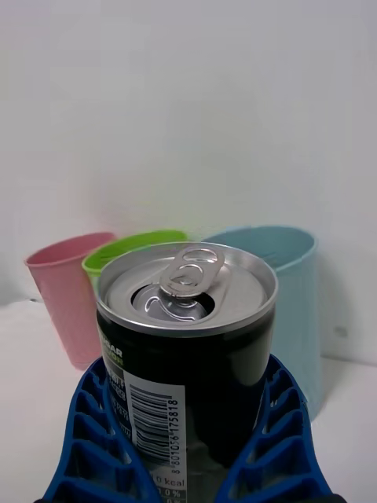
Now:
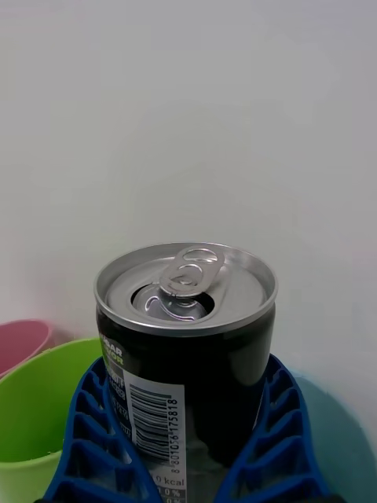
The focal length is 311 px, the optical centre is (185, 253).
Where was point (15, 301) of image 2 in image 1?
[79, 223]
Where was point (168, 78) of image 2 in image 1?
[199, 47]
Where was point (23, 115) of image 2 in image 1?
[95, 77]
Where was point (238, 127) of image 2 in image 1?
[242, 74]
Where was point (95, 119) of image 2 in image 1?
[150, 76]
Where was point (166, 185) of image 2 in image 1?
[197, 116]
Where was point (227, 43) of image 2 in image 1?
[235, 23]
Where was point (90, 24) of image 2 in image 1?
[148, 13]
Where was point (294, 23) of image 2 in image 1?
[272, 11]
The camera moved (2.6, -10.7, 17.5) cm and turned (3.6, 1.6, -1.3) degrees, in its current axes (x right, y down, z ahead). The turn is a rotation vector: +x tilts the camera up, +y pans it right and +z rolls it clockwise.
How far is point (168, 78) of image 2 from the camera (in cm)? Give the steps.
In image 1: (199, 47)
Lens distortion: too large to triangulate
Depth by eye ≈ 24.5 cm
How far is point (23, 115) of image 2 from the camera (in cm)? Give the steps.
In image 1: (95, 77)
Lens distortion: small
Without the rotation = (95, 77) rotated by (-3.6, -1.6, 1.3) degrees = (92, 99)
Parallax in x = 92 - 23 = 69 px
Pixels from centre = 92 - 185 = -93 px
Depth = (focal length · move right - pixels from centre · move ahead) / parallax = (311 · 2.6 - (-93) · 17.5) / 69 = (808.6 - (-1627.5)) / 69 = 2436.1 / 69 = 35.3 cm
